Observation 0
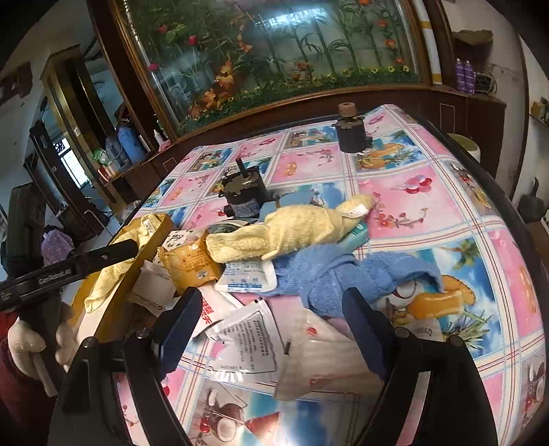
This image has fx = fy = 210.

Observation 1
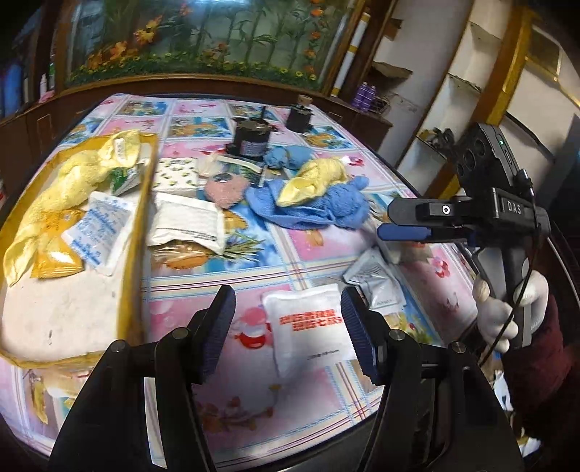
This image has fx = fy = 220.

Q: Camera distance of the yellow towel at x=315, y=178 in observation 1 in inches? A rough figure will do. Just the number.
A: 11
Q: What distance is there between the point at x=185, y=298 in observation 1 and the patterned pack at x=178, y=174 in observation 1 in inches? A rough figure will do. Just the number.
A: 6
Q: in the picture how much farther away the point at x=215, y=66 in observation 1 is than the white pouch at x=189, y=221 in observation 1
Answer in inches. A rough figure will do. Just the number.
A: 30
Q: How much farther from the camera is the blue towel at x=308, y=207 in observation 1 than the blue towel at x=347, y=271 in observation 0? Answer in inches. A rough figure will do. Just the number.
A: 4
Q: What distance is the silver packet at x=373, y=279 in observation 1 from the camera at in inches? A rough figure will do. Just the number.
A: 8
